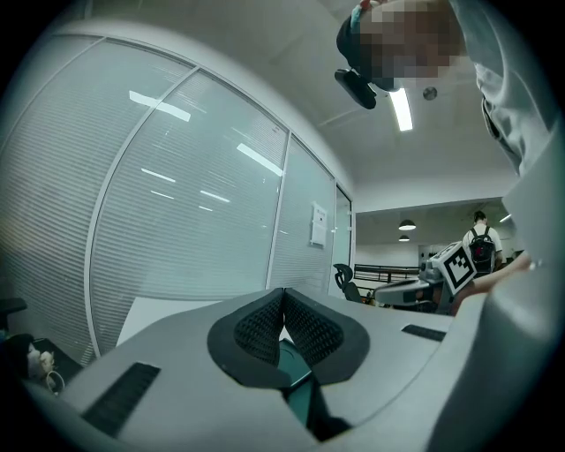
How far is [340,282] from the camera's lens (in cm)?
97.7

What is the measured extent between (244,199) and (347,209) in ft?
7.61

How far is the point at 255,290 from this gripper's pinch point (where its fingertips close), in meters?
0.95

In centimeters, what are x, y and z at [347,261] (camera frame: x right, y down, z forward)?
(125.6, 73.4, 243.3)

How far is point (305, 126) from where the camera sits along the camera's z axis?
1.65m

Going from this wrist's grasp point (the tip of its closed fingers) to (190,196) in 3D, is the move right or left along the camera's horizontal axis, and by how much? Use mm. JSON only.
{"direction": "left", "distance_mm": 556}

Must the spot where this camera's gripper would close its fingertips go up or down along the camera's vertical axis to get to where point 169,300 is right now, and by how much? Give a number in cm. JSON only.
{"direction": "down", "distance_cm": 33.1}

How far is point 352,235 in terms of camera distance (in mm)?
2608

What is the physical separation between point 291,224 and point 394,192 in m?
2.58

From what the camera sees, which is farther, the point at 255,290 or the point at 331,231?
the point at 331,231

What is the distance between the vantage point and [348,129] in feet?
7.60

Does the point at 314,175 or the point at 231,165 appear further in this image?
the point at 314,175

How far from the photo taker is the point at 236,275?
2.767 feet

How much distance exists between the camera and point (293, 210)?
130.0 cm

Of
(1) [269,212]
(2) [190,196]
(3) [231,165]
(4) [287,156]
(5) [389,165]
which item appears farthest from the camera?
(5) [389,165]

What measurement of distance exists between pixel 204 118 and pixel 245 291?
1.29 meters

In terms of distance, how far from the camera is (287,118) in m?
1.36

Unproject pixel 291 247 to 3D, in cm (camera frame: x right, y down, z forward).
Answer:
(7.7, 21.8, 124.4)

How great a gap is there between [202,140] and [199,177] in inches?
10.55

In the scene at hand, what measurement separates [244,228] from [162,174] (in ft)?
2.01

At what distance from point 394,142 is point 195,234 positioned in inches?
153.75

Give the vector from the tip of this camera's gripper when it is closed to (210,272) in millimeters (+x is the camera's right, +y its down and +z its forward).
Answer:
(-454, 239, 620)

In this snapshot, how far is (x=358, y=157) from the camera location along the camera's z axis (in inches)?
115.65

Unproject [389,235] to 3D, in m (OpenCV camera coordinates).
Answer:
(5.122, 0.516, 5.440)

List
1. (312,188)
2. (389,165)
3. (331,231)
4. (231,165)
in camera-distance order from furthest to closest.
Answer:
(389,165) > (331,231) > (312,188) > (231,165)

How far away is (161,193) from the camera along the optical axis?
1.872 feet

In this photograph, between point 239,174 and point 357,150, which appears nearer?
point 239,174
